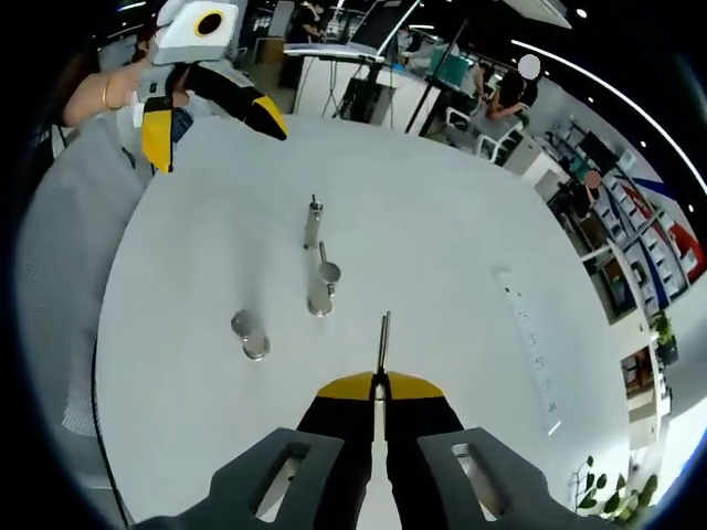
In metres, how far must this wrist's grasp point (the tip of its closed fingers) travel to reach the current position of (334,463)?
0.08

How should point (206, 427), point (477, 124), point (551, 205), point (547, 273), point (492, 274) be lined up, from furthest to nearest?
point (551, 205), point (477, 124), point (547, 273), point (492, 274), point (206, 427)

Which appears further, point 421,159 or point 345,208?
point 421,159

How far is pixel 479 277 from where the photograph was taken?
33.0 cm

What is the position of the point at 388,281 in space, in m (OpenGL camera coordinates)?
(0.023, -0.014, -0.273)

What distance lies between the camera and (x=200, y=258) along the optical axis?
0.21m

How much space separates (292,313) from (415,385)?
0.16m

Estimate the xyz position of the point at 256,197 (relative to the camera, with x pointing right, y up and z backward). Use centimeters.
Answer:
(-15.1, 9.7, -28.0)

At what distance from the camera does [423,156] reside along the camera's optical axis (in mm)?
498

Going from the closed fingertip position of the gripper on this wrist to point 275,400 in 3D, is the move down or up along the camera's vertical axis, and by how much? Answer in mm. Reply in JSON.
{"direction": "down", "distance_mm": 52}

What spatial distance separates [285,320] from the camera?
21.1 centimetres

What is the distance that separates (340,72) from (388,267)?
1.85 m

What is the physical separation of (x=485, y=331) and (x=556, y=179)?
4051mm

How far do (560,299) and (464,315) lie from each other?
329 millimetres

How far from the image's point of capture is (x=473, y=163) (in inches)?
23.45

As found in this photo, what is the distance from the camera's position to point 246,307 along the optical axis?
8.02 inches

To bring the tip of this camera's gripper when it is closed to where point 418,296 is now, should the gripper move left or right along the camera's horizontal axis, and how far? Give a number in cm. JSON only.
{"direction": "right", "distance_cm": 5.5}

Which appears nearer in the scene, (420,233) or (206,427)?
(206,427)

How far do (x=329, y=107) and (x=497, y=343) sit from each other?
1.99m

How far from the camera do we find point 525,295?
348 mm

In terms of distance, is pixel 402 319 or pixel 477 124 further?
pixel 477 124

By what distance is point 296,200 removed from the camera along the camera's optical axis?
0.30 meters

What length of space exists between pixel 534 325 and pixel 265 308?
1.313 feet

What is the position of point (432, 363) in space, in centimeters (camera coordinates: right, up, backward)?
(6.9, -10.3, -23.2)

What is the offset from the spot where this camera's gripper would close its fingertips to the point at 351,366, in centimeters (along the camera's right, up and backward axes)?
(-2.0, -3.0, -8.2)

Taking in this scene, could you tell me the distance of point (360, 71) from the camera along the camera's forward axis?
132.5 cm

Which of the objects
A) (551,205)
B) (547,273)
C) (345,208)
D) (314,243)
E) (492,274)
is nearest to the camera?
(314,243)
